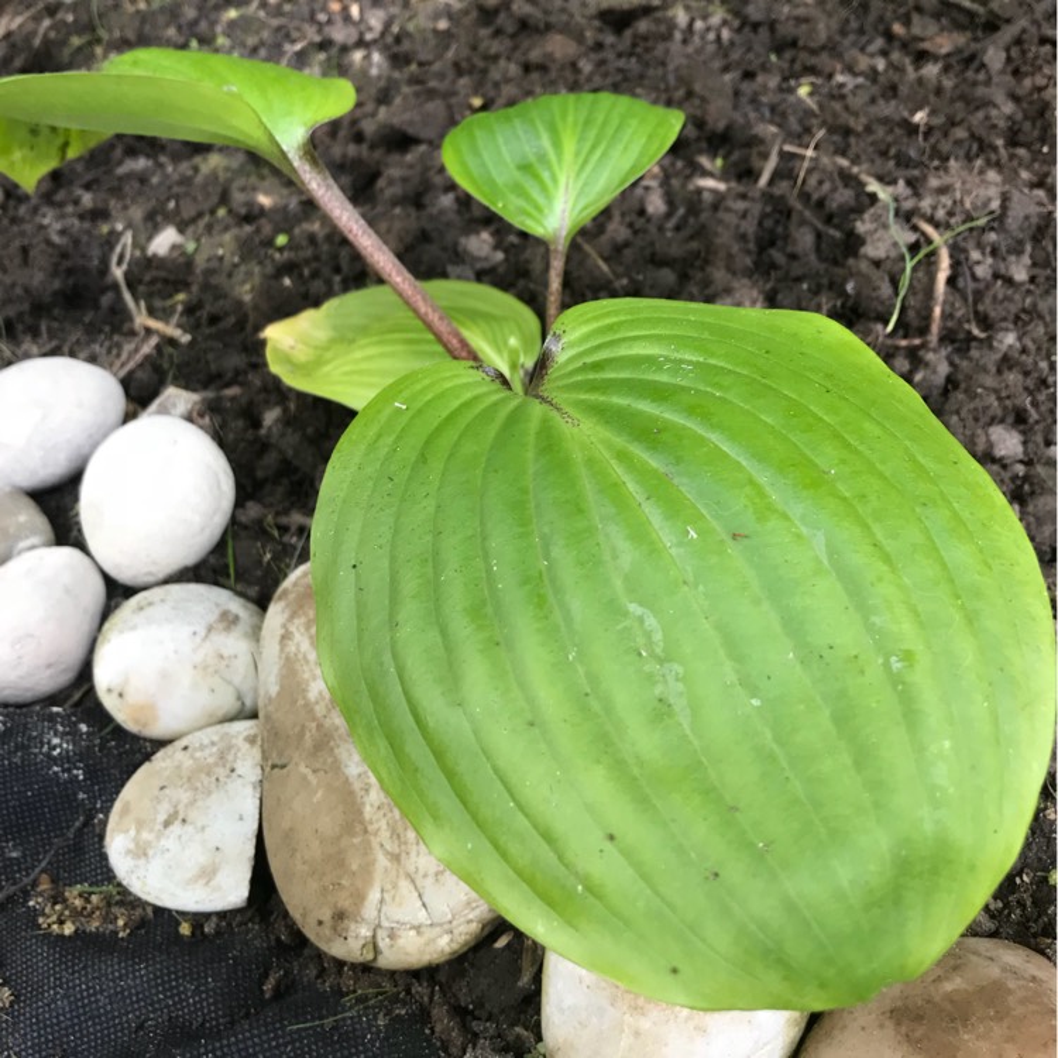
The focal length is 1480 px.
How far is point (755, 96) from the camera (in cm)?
51.1
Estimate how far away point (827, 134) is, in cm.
49.6
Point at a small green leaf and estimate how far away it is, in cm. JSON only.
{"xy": [397, 339], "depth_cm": 44.1}
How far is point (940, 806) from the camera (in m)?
0.288
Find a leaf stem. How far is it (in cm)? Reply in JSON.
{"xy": [378, 254], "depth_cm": 39.9}
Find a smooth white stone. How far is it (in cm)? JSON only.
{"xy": [344, 820], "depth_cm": 37.8}
